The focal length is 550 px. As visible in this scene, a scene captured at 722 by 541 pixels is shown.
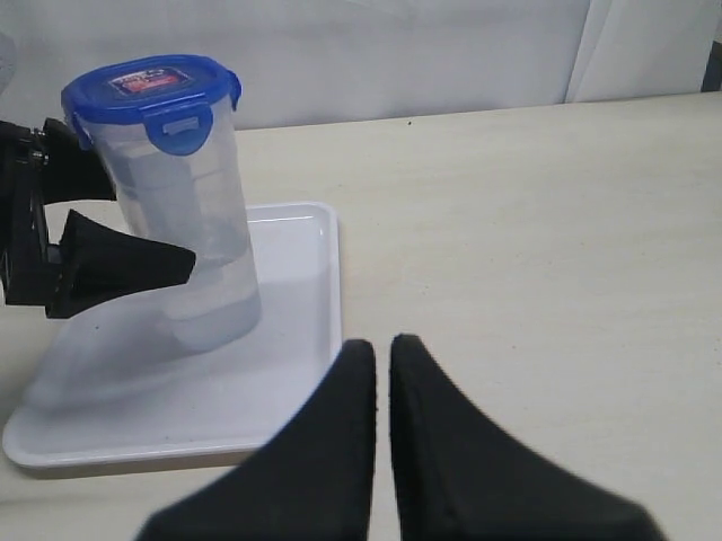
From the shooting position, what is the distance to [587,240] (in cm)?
46.9

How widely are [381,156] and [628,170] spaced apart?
0.26m

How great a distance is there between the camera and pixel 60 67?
0.65 meters

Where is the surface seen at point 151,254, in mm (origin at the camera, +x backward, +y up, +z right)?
(-298, -4, -111)

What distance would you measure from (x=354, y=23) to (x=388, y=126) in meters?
0.13

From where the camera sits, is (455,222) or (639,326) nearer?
(639,326)

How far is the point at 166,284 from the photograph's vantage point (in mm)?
311

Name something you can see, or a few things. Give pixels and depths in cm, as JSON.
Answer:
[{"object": "container", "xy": [192, 225], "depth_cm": 32.7}, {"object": "tray", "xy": [305, 339], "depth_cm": 38.9}]

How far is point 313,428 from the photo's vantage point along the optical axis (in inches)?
3.09

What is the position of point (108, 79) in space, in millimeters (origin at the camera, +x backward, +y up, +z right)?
(-307, 92, -137)

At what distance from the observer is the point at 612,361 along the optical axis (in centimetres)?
35.9

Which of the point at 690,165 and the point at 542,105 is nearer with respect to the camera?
the point at 690,165

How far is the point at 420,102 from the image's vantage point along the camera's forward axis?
0.71 m

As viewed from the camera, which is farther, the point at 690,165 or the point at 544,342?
the point at 690,165

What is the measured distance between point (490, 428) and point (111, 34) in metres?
0.68

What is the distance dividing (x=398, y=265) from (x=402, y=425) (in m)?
0.36

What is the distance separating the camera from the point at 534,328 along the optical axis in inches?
15.18

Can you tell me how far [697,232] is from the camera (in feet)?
1.54
